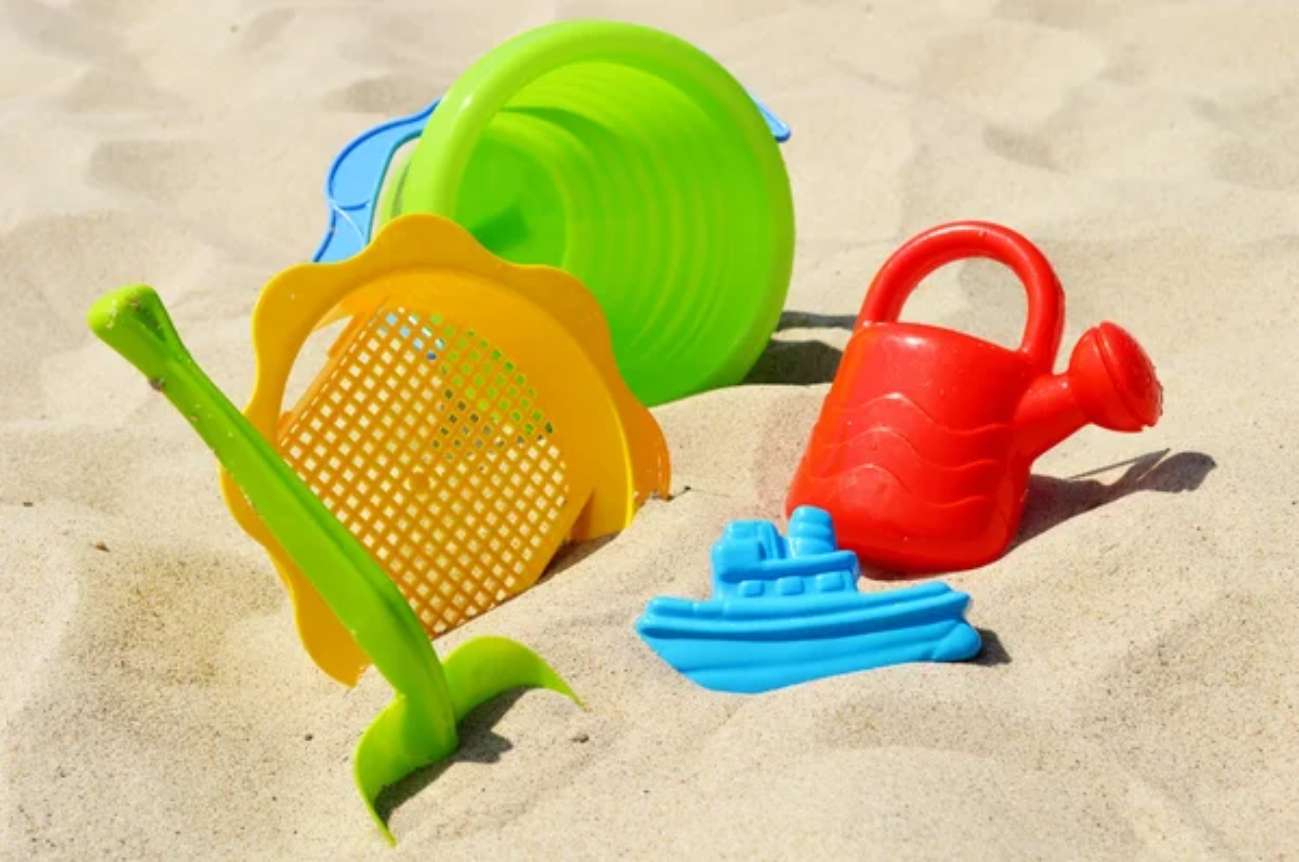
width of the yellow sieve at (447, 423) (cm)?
14.7 cm
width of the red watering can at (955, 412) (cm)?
8.7 cm
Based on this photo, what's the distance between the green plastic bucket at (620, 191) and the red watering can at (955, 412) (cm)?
26.5 cm
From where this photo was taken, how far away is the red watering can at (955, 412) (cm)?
88.2 cm
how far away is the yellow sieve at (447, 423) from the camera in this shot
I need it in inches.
36.0 in
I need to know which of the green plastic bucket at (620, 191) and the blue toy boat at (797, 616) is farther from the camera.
the green plastic bucket
